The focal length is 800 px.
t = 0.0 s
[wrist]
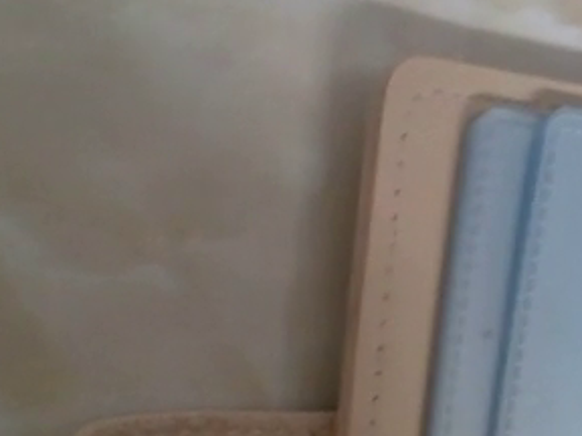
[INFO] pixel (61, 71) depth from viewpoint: 8.4cm
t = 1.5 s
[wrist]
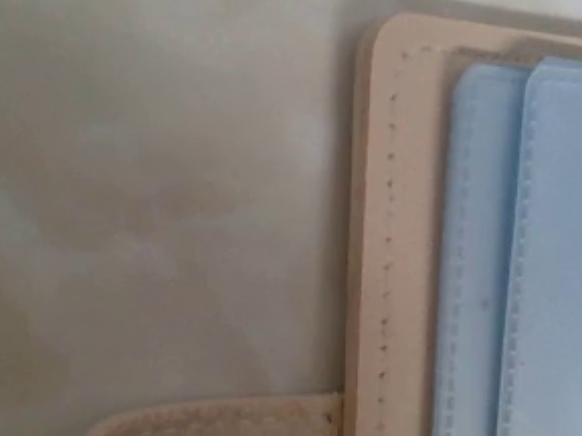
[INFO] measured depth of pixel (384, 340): 8.8cm
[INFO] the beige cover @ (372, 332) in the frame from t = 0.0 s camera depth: 9.3cm
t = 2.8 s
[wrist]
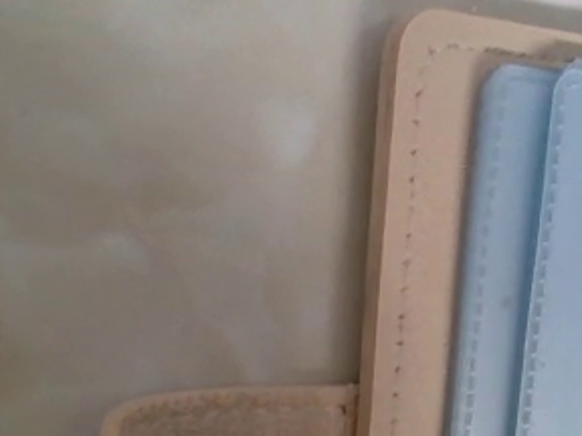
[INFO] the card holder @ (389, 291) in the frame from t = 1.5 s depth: 8.8cm
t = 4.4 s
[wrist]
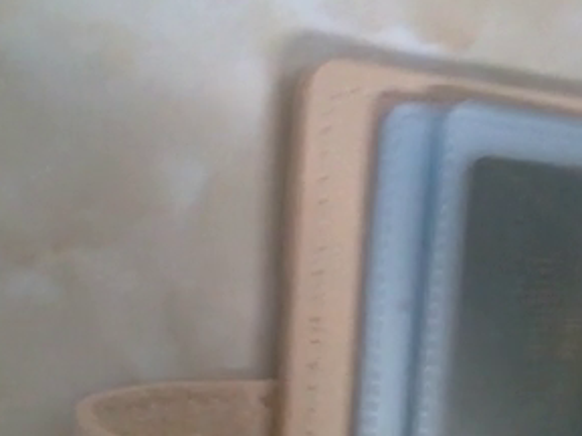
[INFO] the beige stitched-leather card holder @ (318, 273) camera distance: 10.4cm
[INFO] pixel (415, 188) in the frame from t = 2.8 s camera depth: 8.7cm
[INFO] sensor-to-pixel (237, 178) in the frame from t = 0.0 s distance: 9.1cm
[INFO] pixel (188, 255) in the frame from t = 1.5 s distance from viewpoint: 8.3cm
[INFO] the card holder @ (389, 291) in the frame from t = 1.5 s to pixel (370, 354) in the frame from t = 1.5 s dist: 0.7cm
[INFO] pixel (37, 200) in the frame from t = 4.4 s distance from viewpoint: 9.2cm
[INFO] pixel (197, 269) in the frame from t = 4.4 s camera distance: 9.9cm
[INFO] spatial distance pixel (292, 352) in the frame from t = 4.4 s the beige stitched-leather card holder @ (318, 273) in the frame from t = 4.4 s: 1.1cm
